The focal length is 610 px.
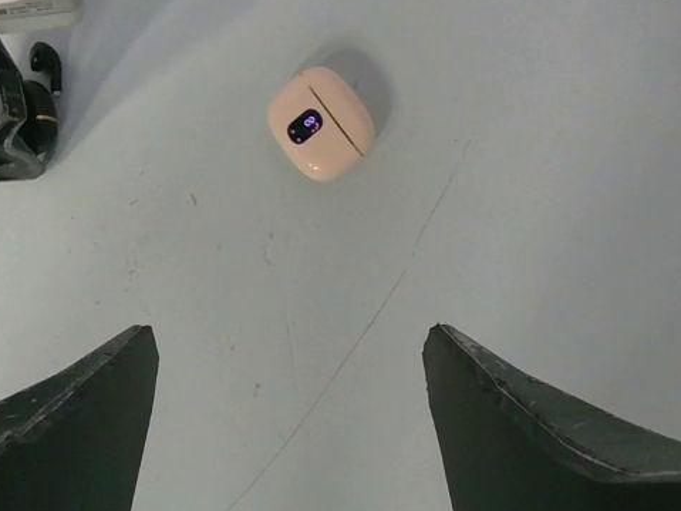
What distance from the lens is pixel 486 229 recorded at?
308mm

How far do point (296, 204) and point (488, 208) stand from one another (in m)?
0.098

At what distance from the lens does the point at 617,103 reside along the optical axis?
0.298m

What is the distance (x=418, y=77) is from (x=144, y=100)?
15.5cm

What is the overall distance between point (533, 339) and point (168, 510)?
22.0 cm

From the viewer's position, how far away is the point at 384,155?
319mm

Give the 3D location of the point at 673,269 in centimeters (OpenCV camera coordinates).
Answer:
(15.2, 0.7, 29.2)

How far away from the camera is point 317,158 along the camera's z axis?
30.4 centimetres

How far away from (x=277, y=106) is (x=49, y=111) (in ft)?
0.462

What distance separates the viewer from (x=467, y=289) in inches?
12.17

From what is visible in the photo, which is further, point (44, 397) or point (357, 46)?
point (357, 46)

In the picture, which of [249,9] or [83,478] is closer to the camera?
[83,478]

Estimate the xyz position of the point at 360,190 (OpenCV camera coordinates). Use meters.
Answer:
(0.009, -0.034, 0.321)

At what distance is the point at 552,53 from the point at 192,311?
0.227 m

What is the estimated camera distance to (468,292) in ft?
1.014

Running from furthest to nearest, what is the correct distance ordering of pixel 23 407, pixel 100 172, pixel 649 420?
pixel 100 172 > pixel 649 420 > pixel 23 407

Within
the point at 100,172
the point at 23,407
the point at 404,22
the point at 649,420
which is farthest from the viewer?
the point at 100,172

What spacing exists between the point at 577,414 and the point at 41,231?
0.344 m

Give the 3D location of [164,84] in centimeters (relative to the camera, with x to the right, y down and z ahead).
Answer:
(-10.1, -9.7, 34.4)

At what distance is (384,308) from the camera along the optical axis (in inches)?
12.47

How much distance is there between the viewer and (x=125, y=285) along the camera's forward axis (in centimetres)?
34.6

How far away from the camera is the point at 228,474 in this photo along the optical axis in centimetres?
33.1

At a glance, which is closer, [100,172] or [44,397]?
[44,397]
